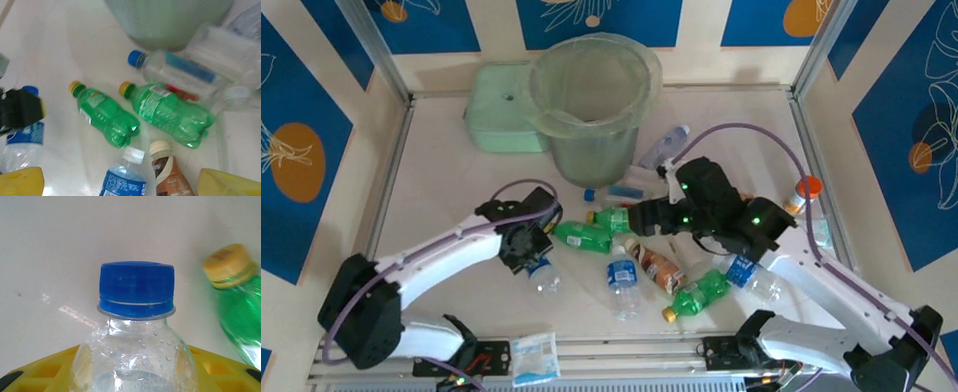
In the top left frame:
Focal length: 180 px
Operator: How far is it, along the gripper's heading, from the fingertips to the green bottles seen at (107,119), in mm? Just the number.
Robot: 186
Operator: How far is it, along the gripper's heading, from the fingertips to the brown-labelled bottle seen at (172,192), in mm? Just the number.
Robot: 95
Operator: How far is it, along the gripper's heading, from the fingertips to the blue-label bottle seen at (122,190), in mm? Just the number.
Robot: 107
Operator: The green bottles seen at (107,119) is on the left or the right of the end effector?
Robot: left
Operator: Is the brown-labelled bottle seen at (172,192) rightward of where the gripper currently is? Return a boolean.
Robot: true
